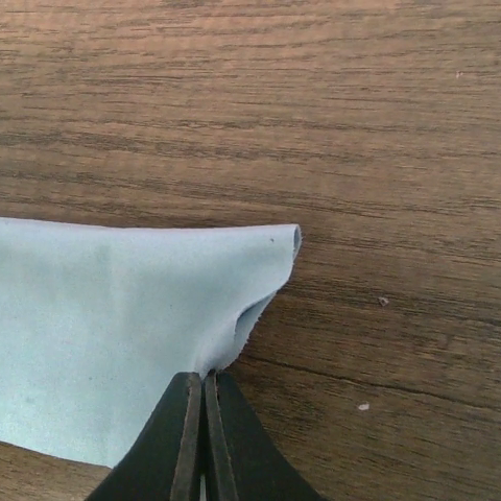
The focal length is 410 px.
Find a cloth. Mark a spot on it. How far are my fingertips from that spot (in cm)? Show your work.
Where the fingertips would meet: at (202, 397), depth: about 9.5 cm
Cloth: at (43, 334), depth: about 12.6 cm
Ahead = object depth - fingertip depth = 12.6 - 9.5 = 3.1 cm
Right of the fingertips: about -4.9 cm
Down from the fingertips: about -0.8 cm
Distance = sqrt(ahead^2 + right^2 + down^2) = sqrt(3.1^2 + (-4.9)^2 + (-0.8)^2) = 5.9 cm
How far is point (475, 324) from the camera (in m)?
0.101
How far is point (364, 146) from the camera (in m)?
0.116
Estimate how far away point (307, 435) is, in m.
0.106
